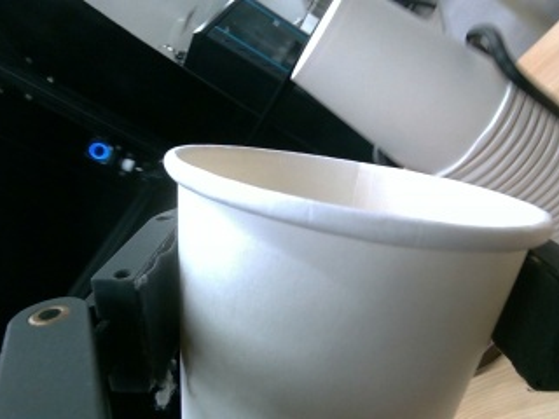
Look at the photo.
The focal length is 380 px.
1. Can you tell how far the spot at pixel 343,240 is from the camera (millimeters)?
52 millimeters
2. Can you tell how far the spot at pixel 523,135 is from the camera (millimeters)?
172 millimeters
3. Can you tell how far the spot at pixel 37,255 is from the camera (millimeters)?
1144 millimeters
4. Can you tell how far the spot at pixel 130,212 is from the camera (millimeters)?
1268 millimeters
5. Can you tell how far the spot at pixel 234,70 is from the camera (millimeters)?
1414 millimeters
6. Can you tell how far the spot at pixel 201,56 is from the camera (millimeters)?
1406 millimeters
